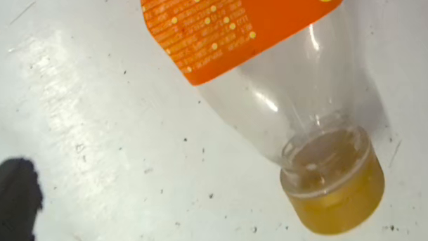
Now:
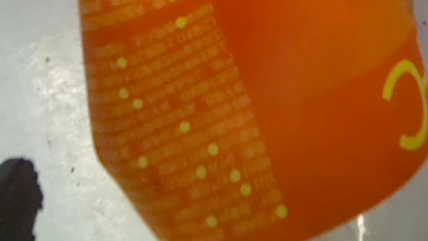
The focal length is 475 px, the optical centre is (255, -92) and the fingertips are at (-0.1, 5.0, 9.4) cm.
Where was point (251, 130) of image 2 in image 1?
out of view
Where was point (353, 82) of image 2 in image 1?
out of view
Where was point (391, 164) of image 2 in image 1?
[312, 7]
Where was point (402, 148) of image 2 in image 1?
[318, 0]
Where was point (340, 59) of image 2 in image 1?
out of view
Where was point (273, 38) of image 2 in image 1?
out of view
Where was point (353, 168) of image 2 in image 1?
[290, 9]
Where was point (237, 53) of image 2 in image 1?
out of view
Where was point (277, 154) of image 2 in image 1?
[248, 5]
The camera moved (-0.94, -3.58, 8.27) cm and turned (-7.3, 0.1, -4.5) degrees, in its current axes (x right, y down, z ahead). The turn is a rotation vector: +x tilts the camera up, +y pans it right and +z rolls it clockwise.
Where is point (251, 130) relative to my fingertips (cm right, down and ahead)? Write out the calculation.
In image 1: out of view, so can't triangulate
Estimated depth ~ 9.4 cm
Right of the camera ~ -0.1 cm
Down from the camera ~ 4.1 cm
Offset = (right, down, depth) - fingertips = (-0.1, 4.1, 9.4) - (-0.1, 5.0, 9.4) = (0.0, -0.9, 0.0) cm
Would closing now pinch that exact spot? yes
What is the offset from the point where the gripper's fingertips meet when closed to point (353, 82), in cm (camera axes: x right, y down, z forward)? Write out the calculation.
In image 1: out of view, so can't triangulate
Estimated depth ~ 9.6 cm
Right of the camera ~ 2.0 cm
Down from the camera ~ 3.3 cm
Offset = (right, down, depth) - fingertips = (2.0, 3.3, 9.6) - (-0.1, 5.0, 9.4) = (2.1, -1.7, 0.2) cm
Would closing now pinch that exact spot? maybe
